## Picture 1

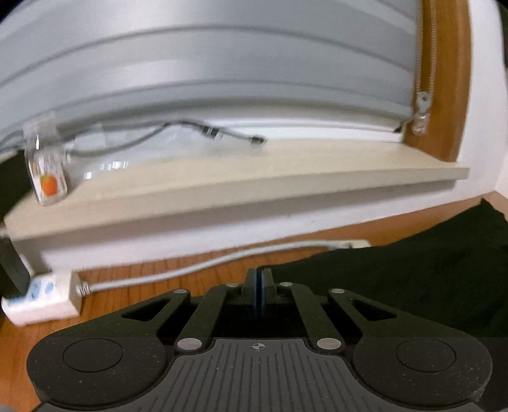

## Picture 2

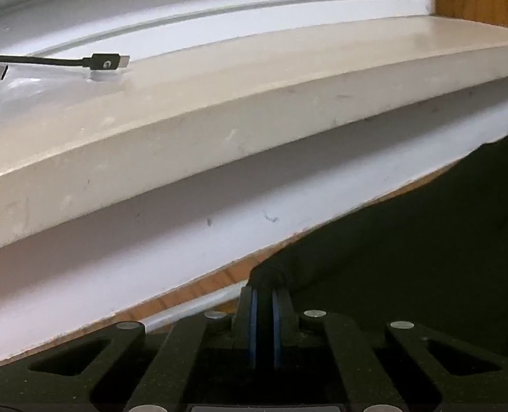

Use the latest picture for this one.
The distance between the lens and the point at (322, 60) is 19 cm.
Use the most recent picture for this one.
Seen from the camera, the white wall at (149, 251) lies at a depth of 21 cm.
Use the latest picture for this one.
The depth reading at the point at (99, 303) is 20 cm.
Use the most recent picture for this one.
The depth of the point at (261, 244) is 25 cm.
